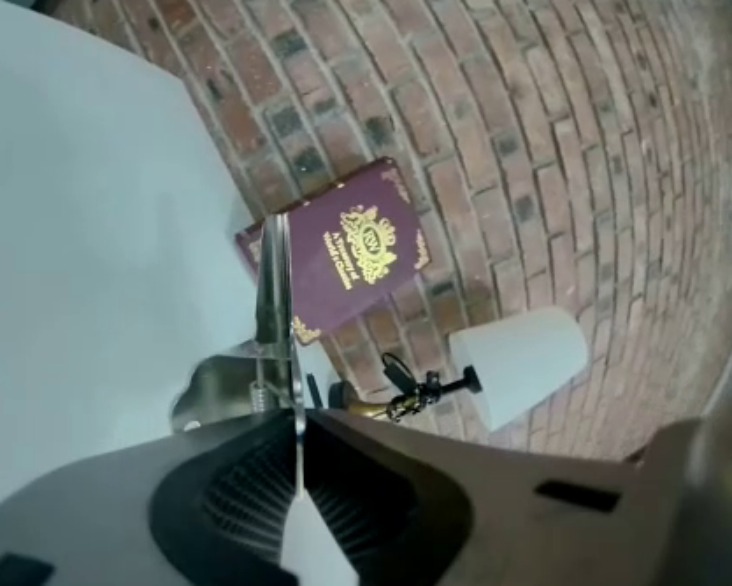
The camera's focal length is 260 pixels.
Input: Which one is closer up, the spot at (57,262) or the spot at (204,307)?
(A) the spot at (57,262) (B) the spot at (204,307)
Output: (A) the spot at (57,262)
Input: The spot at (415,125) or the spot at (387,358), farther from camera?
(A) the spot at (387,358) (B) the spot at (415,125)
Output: (A) the spot at (387,358)
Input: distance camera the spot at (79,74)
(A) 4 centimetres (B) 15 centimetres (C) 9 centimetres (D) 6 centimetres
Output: (C) 9 centimetres
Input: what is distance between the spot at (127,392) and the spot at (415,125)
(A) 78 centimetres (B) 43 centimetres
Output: (B) 43 centimetres
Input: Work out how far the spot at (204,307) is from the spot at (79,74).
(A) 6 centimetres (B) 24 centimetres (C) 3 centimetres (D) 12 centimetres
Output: (B) 24 centimetres
